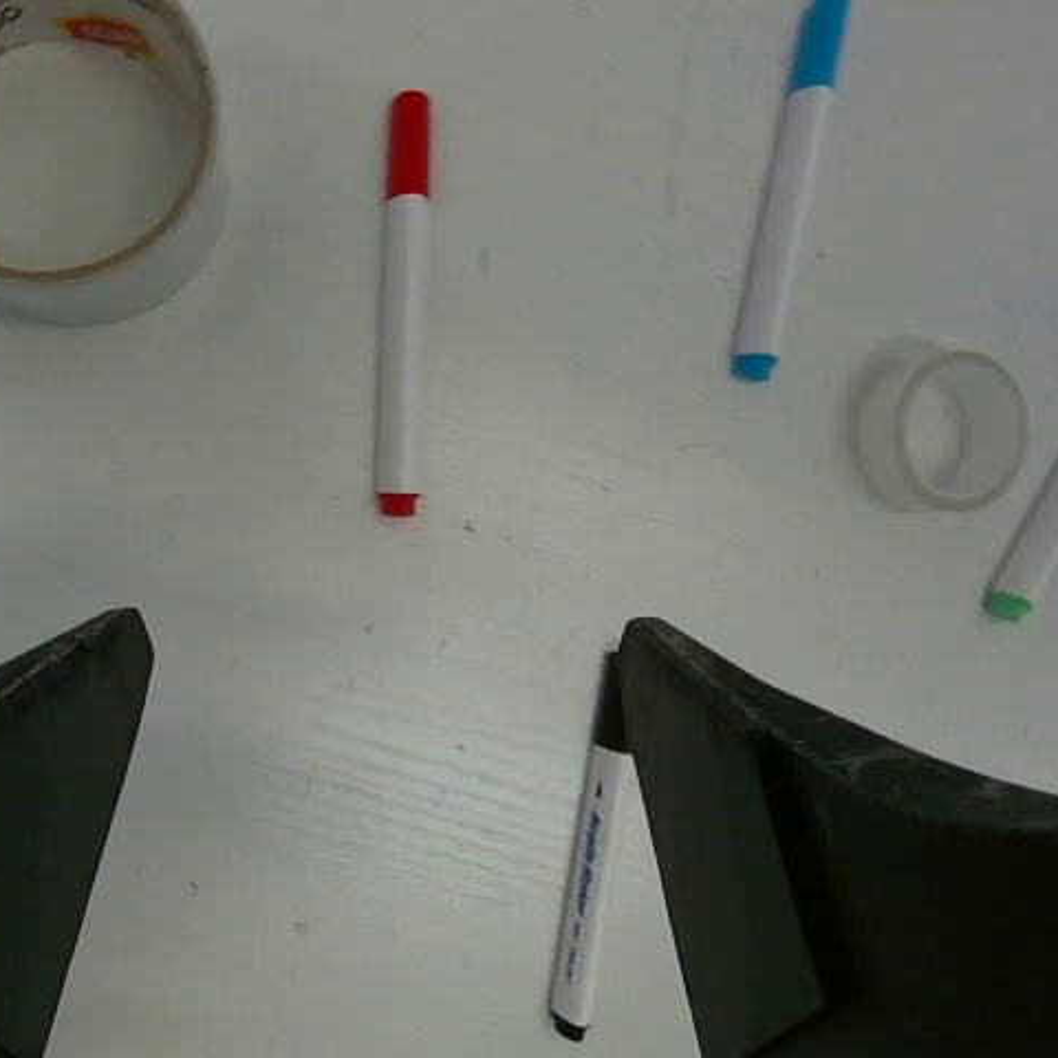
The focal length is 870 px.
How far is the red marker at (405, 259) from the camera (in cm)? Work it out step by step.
Physical size ≈ 12.3 cm
Edge pixels: (395, 517), (412, 91)
Size in pixels = √((412 - 395)² + (517 - 91)²) = 426 px
Depth = focal length · physical size / size in pixels = 870 · 12.3 / 426 = 25.1 cm
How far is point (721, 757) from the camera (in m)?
0.10
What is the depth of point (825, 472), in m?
0.28
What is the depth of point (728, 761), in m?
0.10
